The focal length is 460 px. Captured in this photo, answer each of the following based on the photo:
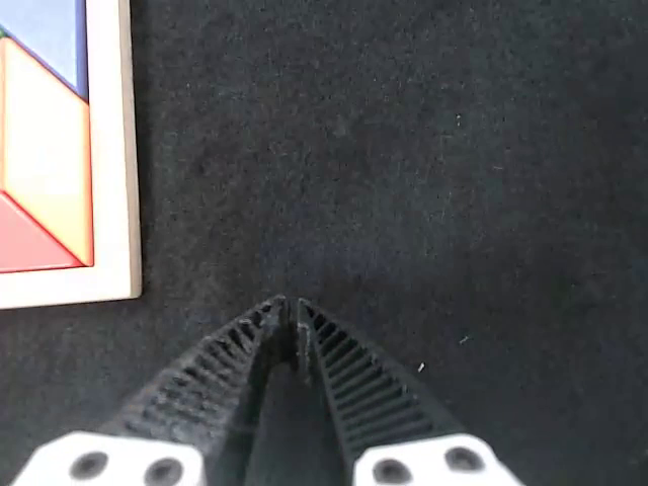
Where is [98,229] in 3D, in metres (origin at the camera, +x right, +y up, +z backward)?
(-0.066, 0.002, -0.139)

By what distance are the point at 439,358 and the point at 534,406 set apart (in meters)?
0.030

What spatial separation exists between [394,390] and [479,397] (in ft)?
0.188

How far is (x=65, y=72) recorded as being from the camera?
0.143 m

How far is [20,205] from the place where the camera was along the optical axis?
0.140 meters

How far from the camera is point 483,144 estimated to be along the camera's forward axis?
14.4cm

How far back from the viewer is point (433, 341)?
0.138 meters

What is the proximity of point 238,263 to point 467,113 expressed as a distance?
8.6 cm

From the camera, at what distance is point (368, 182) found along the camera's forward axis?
0.143 meters

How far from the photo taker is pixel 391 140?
14.5 centimetres

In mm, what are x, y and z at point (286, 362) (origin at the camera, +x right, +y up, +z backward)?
(-10, -38, -136)

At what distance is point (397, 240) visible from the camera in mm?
141

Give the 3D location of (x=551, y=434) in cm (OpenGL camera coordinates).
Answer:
(6.8, -5.8, -13.5)

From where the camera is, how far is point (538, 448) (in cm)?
13.5

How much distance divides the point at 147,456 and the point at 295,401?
0.066 meters

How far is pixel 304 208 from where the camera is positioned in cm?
14.3

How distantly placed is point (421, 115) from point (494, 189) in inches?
1.27

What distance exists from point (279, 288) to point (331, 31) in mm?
84
